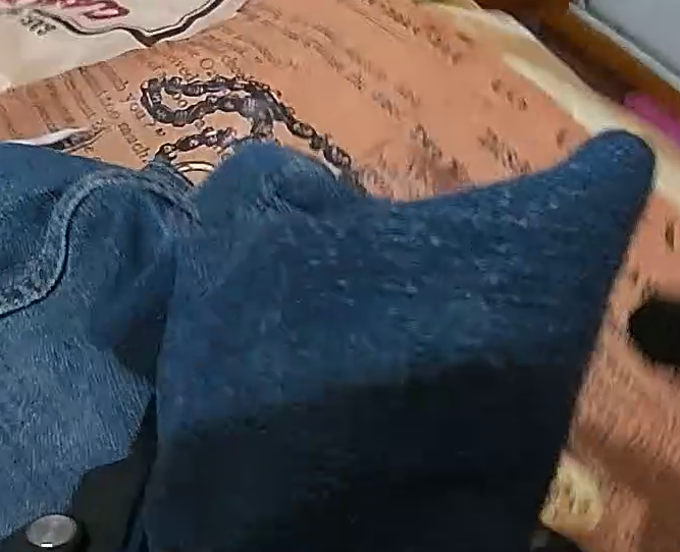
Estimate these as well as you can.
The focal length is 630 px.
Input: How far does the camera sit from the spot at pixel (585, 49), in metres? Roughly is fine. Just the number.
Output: 1.12
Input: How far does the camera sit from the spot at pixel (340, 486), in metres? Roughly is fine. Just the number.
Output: 0.07
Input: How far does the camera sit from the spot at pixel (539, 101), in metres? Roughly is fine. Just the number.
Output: 0.30
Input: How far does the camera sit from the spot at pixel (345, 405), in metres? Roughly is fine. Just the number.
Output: 0.07
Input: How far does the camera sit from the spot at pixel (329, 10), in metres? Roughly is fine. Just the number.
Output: 0.35
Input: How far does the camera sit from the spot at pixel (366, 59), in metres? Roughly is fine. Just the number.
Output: 0.32
